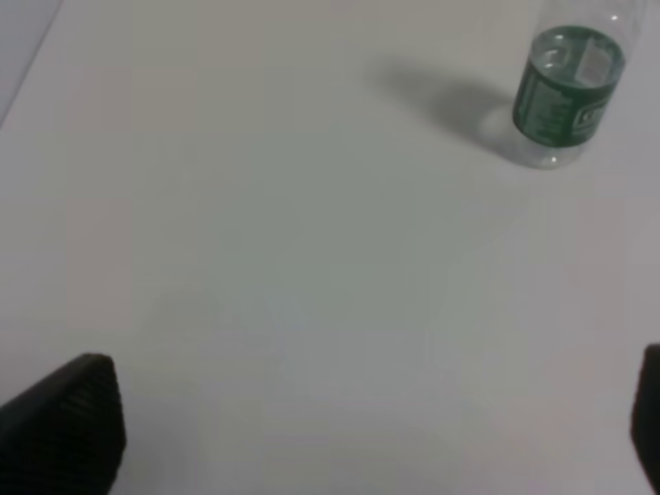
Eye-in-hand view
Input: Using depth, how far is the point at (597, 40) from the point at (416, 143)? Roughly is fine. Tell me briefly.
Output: About 14 cm, straight-line.
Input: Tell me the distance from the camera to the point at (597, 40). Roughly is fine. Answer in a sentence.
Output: The point at (597, 40) sits about 37 cm away.
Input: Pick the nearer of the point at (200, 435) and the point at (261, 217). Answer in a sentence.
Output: The point at (200, 435) is nearer.
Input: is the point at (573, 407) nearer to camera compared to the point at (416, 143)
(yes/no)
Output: Yes
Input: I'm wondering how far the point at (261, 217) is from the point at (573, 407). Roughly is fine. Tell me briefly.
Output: Straight line: 23 cm.
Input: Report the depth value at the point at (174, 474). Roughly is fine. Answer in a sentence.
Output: It's roughly 32 cm from the lens.
